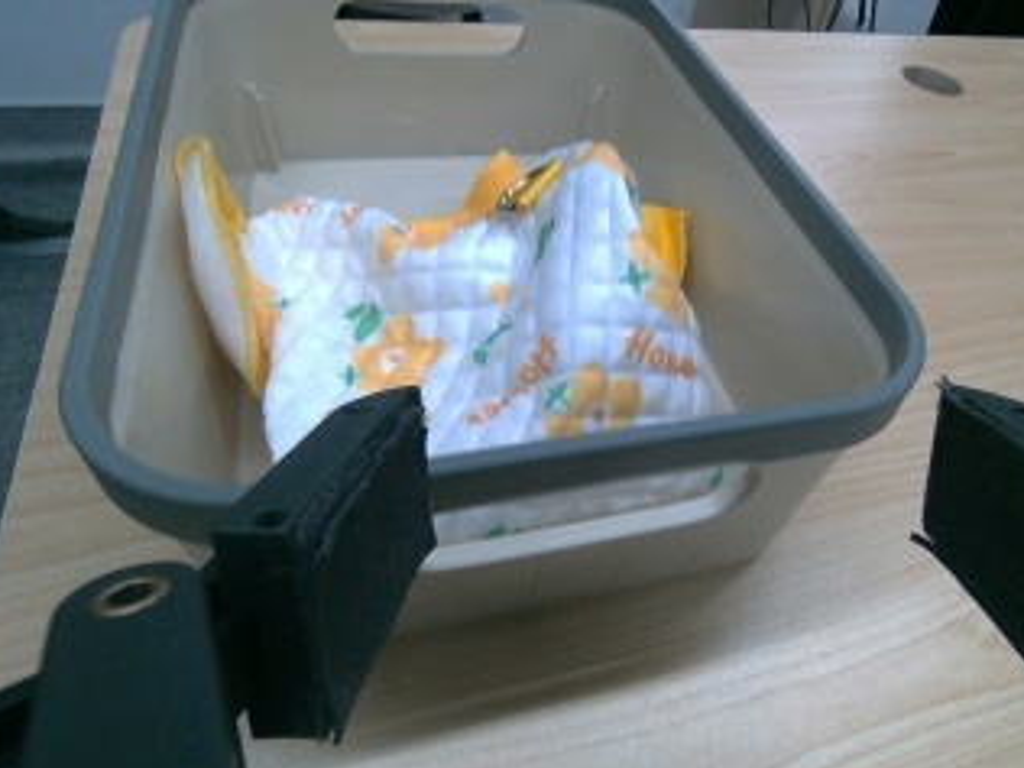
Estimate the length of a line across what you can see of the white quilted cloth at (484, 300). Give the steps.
True size: about 12.9 cm
Opposite edges: (210, 309), (680, 294)
Apparent size = sqrt((680 - 210)^2 + (309 - 294)^2) = 470 px
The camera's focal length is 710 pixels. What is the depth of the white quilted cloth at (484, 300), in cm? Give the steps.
Depth = focal length * true size / apparent size = 710 * 12.9 / 470 = 19.5 cm
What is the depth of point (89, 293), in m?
0.14
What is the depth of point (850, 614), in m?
0.23
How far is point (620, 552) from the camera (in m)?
0.18
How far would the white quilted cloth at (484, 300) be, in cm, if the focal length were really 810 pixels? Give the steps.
Depth = focal length * true size / apparent size = 810 * 12.9 / 470 = 22.2 cm
